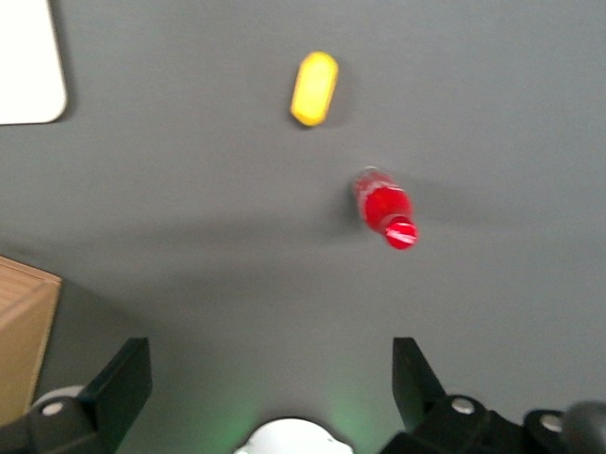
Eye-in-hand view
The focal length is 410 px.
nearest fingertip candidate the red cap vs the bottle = the red cap
